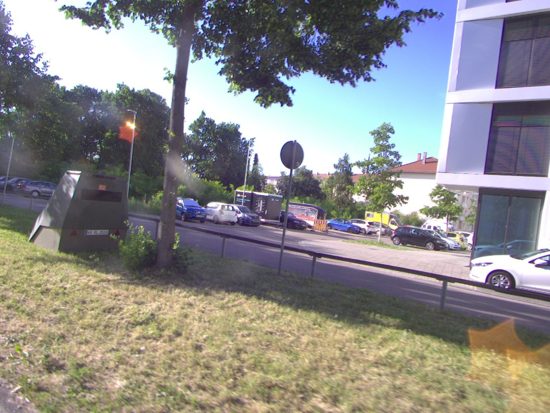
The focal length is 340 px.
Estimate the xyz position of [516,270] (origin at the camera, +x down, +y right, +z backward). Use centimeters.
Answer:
(179, 695, -1006)

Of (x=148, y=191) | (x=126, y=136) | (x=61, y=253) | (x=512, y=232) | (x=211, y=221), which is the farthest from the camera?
(x=126, y=136)

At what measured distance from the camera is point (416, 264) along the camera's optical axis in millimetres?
13994

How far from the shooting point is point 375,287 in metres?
8.16

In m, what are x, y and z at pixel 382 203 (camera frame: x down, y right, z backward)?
(-0.17, 6.35, -20.50)

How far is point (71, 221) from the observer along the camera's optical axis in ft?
22.1

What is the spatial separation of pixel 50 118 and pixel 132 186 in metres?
36.2

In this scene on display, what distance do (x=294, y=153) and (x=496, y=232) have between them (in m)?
11.4

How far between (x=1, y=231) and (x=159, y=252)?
215 inches

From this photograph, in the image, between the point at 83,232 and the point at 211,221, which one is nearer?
the point at 83,232

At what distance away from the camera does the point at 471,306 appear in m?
7.69

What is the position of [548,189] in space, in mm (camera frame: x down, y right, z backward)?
(-611, 10415, -13463)

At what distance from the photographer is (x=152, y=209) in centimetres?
2573

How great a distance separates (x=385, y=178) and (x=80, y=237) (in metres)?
19.5

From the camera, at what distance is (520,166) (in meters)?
14.2

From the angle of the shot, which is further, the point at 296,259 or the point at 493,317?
the point at 296,259

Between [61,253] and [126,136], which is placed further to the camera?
[126,136]

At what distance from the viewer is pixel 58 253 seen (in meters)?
6.66

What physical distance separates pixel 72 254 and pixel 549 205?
16074 millimetres

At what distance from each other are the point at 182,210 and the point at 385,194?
13.2 meters

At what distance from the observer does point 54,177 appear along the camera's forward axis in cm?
4183

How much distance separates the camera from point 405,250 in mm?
21336

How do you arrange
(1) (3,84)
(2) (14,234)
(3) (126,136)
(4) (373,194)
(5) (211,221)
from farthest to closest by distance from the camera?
(3) (126,136)
(5) (211,221)
(4) (373,194)
(1) (3,84)
(2) (14,234)
